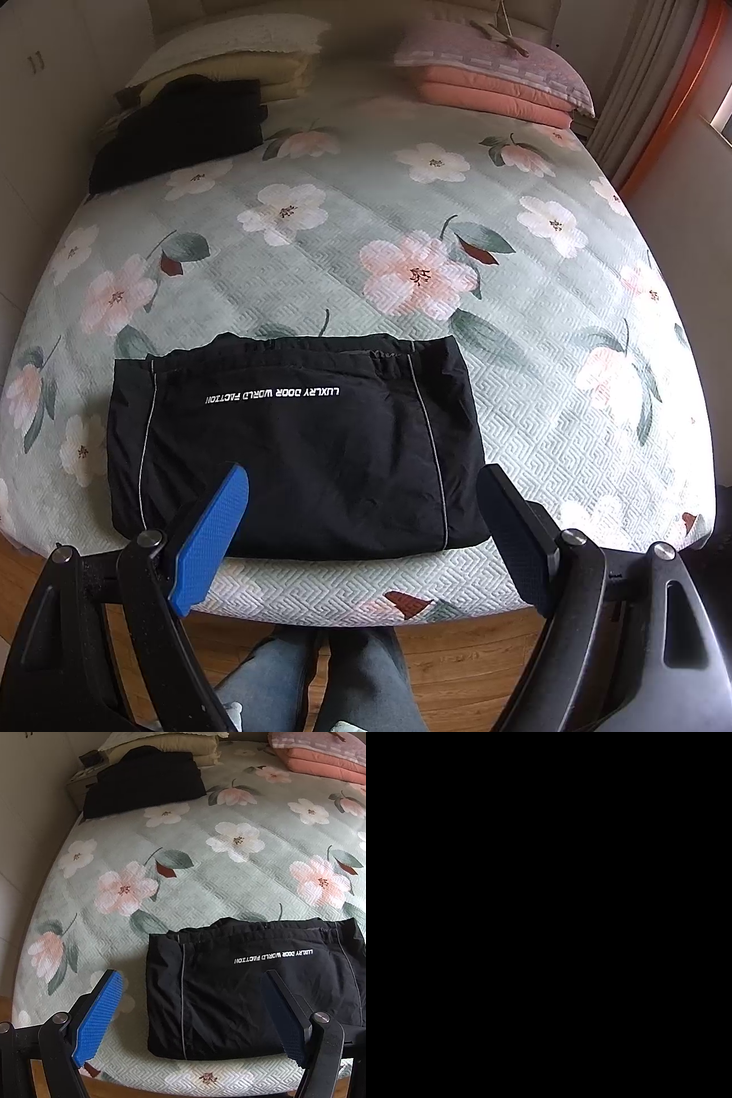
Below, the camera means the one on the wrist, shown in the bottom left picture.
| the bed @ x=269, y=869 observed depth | 649 mm |
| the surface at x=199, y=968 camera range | 457 mm |
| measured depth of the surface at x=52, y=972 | 584 mm |
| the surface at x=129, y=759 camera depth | 958 mm |
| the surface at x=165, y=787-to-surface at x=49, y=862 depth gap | 685 mm |
